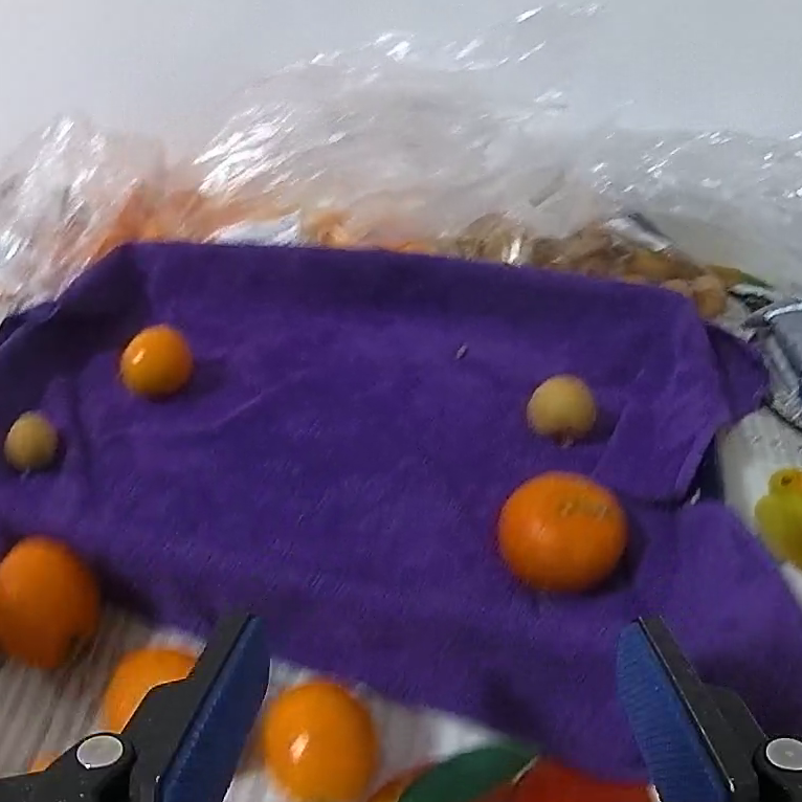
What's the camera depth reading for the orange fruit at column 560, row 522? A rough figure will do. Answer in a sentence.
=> The depth is 199 mm.
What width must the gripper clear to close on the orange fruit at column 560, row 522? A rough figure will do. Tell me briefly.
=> Close to 42 mm.
